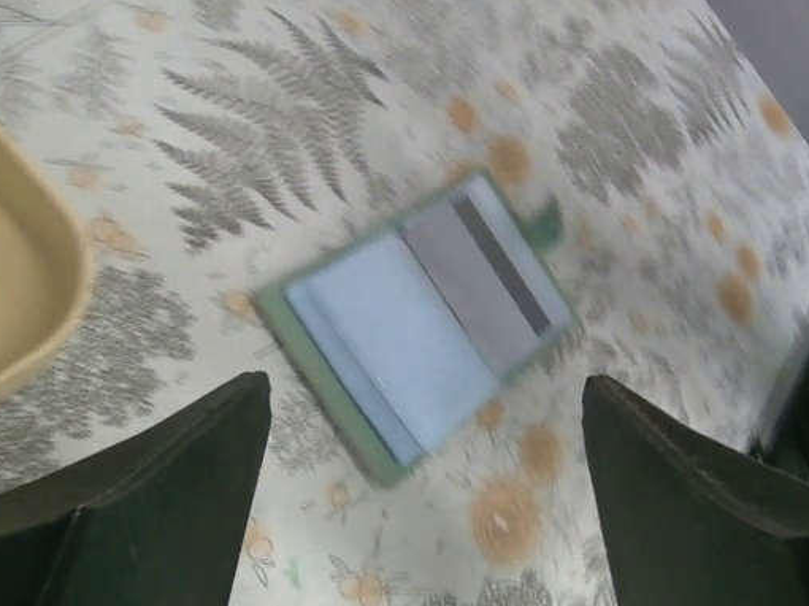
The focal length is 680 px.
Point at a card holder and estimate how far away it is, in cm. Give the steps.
Location: (419, 327)
Edge pixels: (379, 223), (493, 396)
Apparent span = √((493 − 379)² + (396 − 223)²) = 207 px
True span ≈ 10.1 cm
Distance from the camera = focal length × true span / apparent span = 680 × 10.1 / 207 = 33.2 cm
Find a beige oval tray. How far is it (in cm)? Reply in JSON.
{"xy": [23, 248], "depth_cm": 24.9}
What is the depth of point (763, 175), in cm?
55.9
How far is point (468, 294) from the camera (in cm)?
34.7
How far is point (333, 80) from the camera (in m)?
0.359
